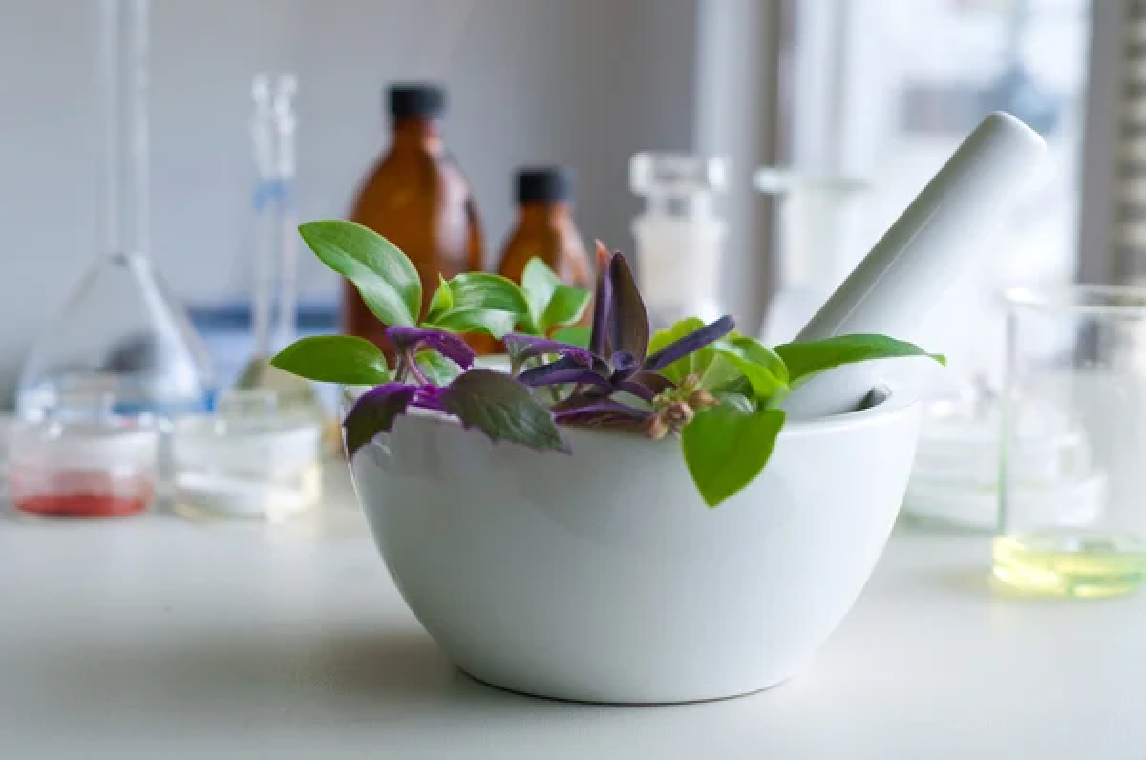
From the camera, how far is the mortar and pestle set, in inches? Just the number.
=> 21.2
Roughly how long would you say the mortar and pestle set is, in inches? Just the number.
=> 6.7
How wide is the white ceramic pestle from the gripper's point of view, in inches? Just the number.
=> 0.8
